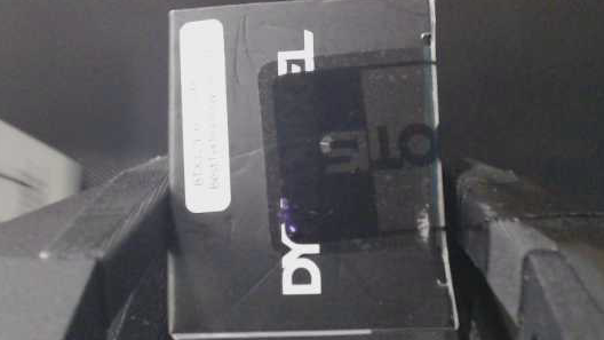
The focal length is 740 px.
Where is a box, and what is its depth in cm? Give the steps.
Pixel: (307, 196)
Opposite edges: (299, 2), (313, 335)
Apparent size = √((313 - 299)² + (335 - 2)²) = 333 px
Actual size ≈ 5.8 cm
Distance = focal length × actual size / apparent size = 740 × 5.8 / 333 = 12.9 cm
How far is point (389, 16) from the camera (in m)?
0.130
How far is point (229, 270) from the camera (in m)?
0.126
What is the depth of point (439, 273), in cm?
12.3
